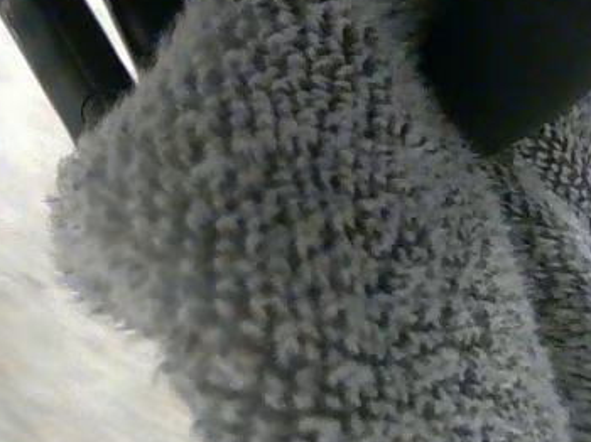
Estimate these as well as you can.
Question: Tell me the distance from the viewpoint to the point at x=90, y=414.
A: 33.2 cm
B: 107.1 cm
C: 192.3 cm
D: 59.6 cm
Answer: D

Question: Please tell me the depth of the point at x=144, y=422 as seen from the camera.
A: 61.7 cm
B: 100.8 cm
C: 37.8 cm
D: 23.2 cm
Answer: A

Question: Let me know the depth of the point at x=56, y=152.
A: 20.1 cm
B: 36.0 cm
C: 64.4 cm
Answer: C

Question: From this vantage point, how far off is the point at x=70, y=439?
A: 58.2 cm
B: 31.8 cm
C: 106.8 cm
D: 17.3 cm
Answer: A

